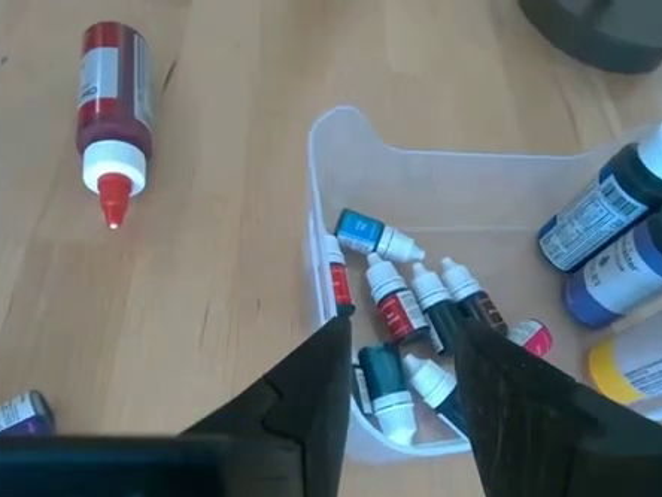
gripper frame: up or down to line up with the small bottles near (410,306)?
Down
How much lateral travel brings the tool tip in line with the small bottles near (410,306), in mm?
Right by 14 mm
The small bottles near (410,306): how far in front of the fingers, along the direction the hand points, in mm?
About 116 mm
